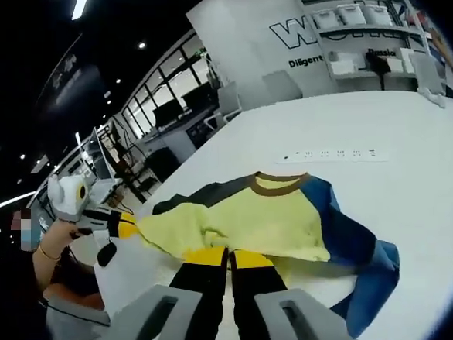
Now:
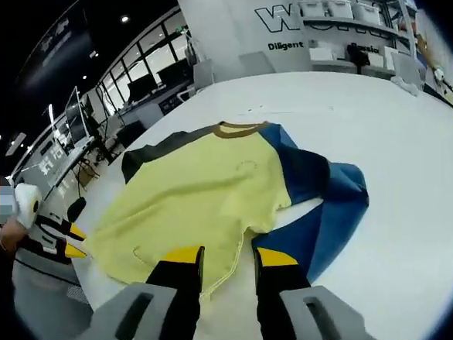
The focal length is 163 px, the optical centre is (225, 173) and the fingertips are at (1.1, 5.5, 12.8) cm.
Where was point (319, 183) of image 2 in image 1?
[363, 257]
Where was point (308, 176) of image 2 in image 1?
[353, 248]
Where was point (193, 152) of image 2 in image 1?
[230, 211]
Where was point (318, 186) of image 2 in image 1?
[361, 260]
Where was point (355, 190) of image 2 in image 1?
[389, 270]
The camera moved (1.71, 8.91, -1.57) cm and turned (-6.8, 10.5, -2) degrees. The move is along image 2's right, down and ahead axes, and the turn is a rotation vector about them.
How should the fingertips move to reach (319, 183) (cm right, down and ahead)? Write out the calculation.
In image 1: (363, 257)
Lens distortion: too large to triangulate
Depth by eye ~ 17.4 cm
Right of the camera ~ 11.4 cm
Down from the camera ~ 1.2 cm
Offset = (right, down, depth) - fingertips = (11.4, 1.2, 17.4) - (1.1, 5.5, 12.8) = (10.3, -4.3, 4.6) cm
Would closing now pinch that exact spot? no
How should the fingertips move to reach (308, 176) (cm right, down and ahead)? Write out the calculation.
In image 1: (353, 248)
Lens distortion: too large to triangulate
Depth by eye ~ 18.6 cm
Right of the camera ~ 10.5 cm
Down from the camera ~ 0.4 cm
Offset = (right, down, depth) - fingertips = (10.5, 0.4, 18.6) - (1.1, 5.5, 12.8) = (9.4, -5.1, 5.8) cm
Would closing now pinch that exact spot? no
